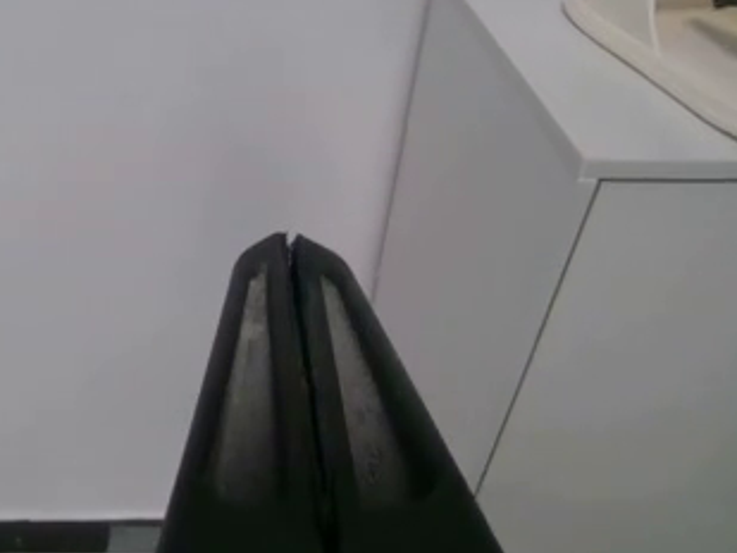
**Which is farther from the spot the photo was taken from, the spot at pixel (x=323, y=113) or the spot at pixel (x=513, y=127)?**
spot at pixel (x=323, y=113)

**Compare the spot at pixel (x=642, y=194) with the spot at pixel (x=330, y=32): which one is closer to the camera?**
spot at pixel (x=642, y=194)

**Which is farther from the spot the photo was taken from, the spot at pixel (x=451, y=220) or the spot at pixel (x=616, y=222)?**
spot at pixel (x=451, y=220)

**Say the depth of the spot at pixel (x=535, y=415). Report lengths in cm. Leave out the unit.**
46.5

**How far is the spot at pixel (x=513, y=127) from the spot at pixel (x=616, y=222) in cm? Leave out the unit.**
7.6

